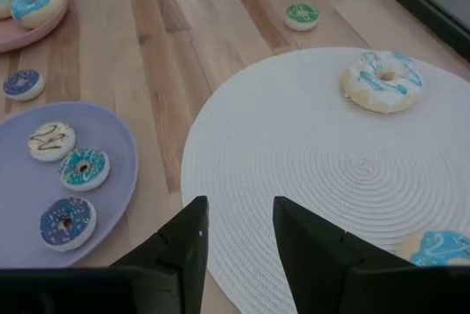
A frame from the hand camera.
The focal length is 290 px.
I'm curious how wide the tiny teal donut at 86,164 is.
approximately 4.9 cm
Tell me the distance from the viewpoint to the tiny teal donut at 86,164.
approximately 28.7 cm
